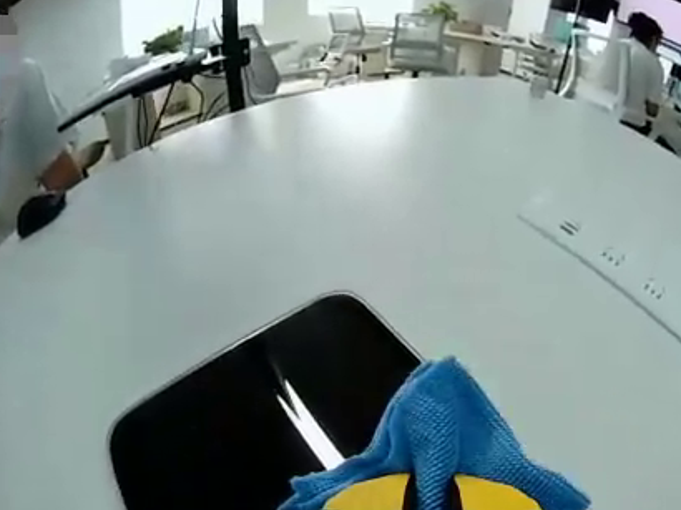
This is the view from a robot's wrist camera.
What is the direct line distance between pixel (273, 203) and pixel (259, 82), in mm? 1555 mm
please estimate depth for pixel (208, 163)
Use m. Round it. 0.38 m
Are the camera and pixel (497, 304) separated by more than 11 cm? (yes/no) yes
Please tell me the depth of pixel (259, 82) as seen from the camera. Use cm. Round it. 156 cm
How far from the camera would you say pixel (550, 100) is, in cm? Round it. 63 cm
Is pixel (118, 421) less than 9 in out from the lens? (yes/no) yes
